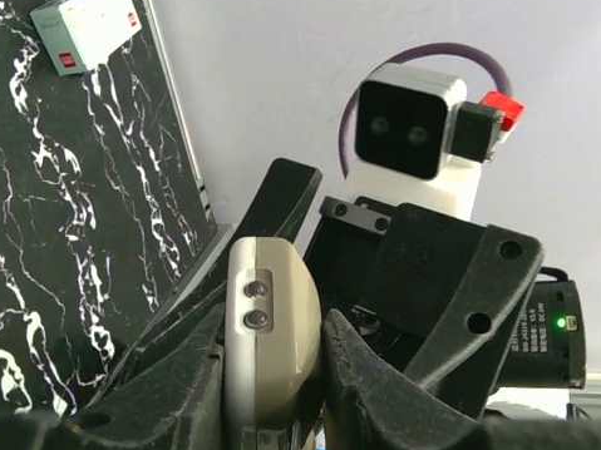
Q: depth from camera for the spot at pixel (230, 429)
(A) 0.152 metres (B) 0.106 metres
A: B
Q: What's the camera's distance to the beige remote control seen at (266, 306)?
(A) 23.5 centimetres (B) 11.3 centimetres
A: B
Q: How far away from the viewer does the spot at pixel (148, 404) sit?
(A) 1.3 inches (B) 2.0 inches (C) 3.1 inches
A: C
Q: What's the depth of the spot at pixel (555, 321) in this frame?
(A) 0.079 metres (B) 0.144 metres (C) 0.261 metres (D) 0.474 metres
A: C
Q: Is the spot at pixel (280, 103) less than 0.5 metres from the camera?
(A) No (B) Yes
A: A
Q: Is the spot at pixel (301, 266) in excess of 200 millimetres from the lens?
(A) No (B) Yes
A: A
